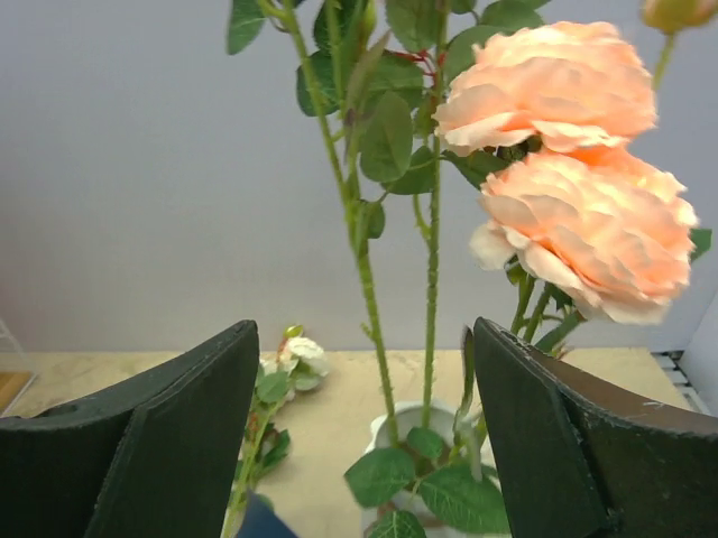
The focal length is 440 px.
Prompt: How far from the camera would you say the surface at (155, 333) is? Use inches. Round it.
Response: 25 inches from the camera.

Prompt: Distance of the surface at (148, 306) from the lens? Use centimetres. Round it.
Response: 61 centimetres or so.

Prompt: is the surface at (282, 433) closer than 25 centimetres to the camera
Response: No.

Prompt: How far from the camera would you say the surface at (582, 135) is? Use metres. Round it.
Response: The depth is 0.14 metres.

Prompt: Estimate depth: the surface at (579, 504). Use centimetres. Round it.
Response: The surface at (579, 504) sits about 7 centimetres away.

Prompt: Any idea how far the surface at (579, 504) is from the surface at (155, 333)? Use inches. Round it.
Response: ~26 inches

